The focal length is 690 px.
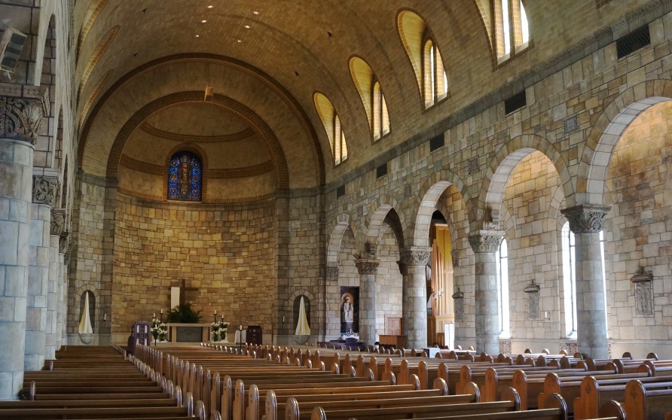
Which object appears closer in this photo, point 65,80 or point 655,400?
point 655,400

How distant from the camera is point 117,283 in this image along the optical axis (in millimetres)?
30434

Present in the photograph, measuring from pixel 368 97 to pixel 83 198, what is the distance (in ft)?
39.5

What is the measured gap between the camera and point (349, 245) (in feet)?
107

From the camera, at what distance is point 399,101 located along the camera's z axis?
22.9 m

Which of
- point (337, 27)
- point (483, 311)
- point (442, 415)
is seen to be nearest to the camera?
point (442, 415)

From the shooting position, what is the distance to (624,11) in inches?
539

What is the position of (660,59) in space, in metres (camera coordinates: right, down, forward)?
(6.01, -2.80, 12.72)

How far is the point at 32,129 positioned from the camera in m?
8.53

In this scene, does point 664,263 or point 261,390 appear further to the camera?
point 664,263

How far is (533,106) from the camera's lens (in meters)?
16.3

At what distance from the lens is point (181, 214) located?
3285 centimetres

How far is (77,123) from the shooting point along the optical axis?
24.0 metres

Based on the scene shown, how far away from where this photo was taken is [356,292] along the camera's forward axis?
32.5 metres

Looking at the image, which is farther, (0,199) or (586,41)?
(586,41)

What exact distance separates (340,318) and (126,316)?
9525 mm

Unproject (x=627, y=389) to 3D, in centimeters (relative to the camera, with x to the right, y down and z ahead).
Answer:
(251, 155, 593)

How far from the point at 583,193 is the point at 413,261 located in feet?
27.5

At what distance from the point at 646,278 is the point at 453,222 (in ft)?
27.6

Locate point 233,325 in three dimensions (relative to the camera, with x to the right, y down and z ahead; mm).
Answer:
(-4813, 5451, 32452)

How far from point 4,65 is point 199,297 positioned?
2504 cm

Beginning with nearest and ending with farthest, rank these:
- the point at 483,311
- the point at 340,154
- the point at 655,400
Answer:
the point at 655,400 < the point at 483,311 < the point at 340,154

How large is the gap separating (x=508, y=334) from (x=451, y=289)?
6.04 metres
